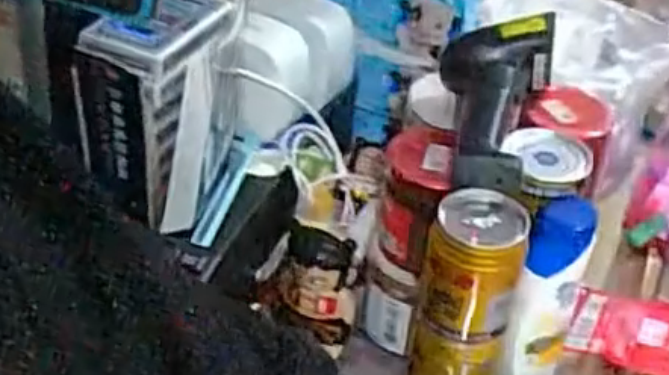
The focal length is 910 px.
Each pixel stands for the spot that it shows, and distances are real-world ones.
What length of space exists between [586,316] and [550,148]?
0.175 meters

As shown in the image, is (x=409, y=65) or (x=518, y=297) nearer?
(x=518, y=297)

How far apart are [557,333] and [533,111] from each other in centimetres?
16.6

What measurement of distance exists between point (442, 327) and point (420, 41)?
28.7cm

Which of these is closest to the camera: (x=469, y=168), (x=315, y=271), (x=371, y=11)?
(x=469, y=168)

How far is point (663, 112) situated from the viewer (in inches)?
30.82

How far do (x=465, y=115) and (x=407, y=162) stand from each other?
69mm

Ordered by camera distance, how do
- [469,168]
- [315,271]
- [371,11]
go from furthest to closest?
1. [371,11]
2. [315,271]
3. [469,168]

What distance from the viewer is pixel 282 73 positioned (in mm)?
682

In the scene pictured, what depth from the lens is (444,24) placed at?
0.780 meters

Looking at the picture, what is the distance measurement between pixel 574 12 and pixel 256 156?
14.45 inches

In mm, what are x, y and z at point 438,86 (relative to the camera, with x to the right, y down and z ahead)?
(80, -78, 694)

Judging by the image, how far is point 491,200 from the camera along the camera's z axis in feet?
1.947

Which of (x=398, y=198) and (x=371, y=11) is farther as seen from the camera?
(x=371, y=11)

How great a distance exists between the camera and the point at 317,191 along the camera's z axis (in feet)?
2.341

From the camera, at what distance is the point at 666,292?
807 millimetres

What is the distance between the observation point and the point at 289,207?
0.695 meters

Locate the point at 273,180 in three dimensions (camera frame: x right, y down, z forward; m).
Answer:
(-0.047, -0.005, 0.707)

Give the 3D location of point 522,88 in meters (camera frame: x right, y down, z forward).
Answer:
(0.143, -0.075, 0.677)

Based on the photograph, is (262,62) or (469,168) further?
(262,62)

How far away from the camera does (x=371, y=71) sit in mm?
842

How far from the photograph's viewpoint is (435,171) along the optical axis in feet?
2.020

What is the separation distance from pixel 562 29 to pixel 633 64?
137 millimetres
